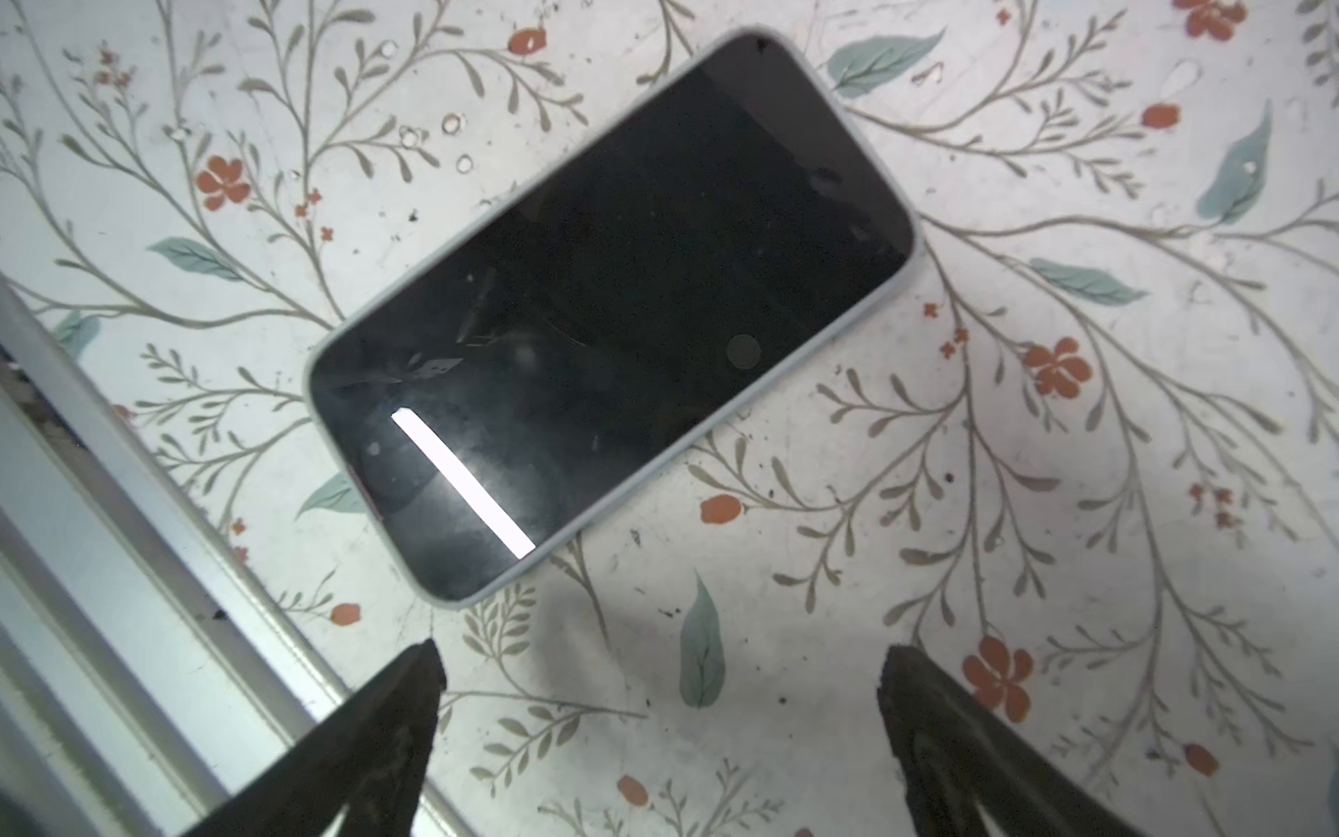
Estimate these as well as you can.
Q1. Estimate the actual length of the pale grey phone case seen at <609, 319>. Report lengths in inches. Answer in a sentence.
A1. The longest visible dimension of the pale grey phone case seen at <609, 319> is 6.0 in.

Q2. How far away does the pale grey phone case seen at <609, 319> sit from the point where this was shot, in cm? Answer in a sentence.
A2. The distance from the camera to the pale grey phone case seen at <609, 319> is 12.0 cm.

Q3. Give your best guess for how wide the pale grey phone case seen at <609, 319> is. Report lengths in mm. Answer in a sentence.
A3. A gripper closing on the pale grey phone case seen at <609, 319> needs an opening of about 76 mm.

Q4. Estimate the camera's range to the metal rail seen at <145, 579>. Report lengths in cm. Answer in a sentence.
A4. From the viewpoint of this photo, the metal rail seen at <145, 579> is 12.9 cm away.

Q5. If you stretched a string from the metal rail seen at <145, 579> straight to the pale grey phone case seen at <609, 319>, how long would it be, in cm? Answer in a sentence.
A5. The direct distance between the metal rail seen at <145, 579> and the pale grey phone case seen at <609, 319> works out to 14.6 cm.

